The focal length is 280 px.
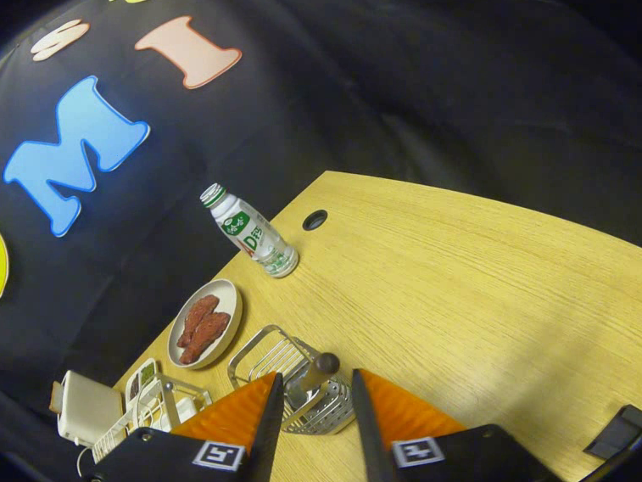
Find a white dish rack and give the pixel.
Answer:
[150,403]

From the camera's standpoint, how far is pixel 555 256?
20.7 cm

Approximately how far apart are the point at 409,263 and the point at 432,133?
0.524 metres

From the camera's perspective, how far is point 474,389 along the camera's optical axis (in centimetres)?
16.8

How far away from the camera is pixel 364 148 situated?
0.769 m

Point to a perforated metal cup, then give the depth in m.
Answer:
[328, 414], 0.184 m

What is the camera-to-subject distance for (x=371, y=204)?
1.504 ft

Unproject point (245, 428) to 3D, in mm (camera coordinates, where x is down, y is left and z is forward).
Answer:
(79, 29, 78)

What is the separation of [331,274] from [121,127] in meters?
0.599

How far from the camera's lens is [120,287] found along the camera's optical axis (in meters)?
0.551

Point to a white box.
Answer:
(86, 407)

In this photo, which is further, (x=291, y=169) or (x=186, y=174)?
(x=291, y=169)

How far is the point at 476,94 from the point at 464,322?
54.8 centimetres

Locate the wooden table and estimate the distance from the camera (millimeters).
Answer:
(464, 305), 234 millimeters

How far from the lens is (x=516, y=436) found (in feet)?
0.369

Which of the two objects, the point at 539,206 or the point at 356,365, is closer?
the point at 356,365

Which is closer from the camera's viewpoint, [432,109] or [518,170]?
[518,170]

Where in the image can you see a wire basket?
(267, 355)

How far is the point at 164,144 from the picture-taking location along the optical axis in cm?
53.1

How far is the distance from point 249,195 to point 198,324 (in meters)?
0.369

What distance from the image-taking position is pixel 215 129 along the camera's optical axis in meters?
0.576

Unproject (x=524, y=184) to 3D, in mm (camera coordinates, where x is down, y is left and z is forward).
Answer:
(-172, -493, 535)
